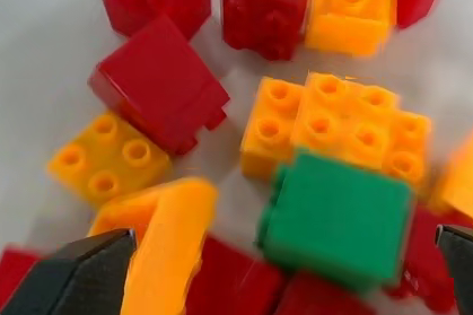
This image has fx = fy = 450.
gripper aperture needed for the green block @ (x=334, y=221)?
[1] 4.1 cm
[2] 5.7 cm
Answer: [1] 4.1 cm
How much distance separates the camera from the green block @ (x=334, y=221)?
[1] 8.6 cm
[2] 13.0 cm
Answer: [2] 13.0 cm
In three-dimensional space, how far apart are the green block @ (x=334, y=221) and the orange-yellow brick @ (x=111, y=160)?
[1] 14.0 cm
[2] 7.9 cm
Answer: [2] 7.9 cm
